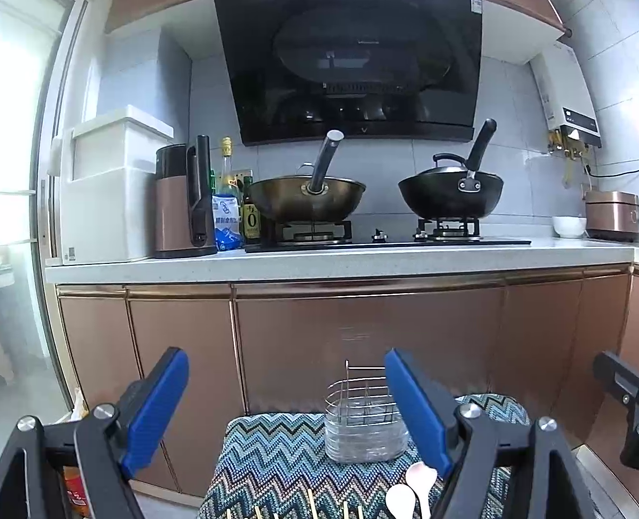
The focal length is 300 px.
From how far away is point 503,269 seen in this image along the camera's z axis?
54.4cm

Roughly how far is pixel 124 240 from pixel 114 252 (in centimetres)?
4.2

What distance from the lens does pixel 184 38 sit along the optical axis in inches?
33.36

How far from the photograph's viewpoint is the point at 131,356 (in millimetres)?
582

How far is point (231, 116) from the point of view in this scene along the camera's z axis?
1074 millimetres

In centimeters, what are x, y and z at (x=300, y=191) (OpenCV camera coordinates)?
(-4.4, -16.1, 70.0)

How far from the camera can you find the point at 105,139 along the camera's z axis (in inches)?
21.22

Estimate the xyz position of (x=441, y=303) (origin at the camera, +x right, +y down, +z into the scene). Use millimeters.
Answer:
(244, 84, 557)

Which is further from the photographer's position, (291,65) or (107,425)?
(291,65)

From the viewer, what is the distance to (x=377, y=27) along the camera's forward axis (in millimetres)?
688

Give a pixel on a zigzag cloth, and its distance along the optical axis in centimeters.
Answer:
[287, 467], 41.4 centimeters

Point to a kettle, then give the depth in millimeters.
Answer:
[184,204], 592 millimeters

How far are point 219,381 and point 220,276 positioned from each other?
237 mm

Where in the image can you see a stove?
(379, 240)

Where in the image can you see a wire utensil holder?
(363, 423)

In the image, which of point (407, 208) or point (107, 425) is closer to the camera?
point (107, 425)

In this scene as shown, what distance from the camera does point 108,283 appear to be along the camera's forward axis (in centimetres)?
55.8

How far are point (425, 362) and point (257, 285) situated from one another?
1.245 ft

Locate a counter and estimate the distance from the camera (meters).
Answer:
(340, 262), 0.542 meters

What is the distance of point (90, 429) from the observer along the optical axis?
2.11 inches

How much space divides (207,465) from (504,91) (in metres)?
1.81

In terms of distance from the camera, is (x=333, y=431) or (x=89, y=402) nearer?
(x=333, y=431)
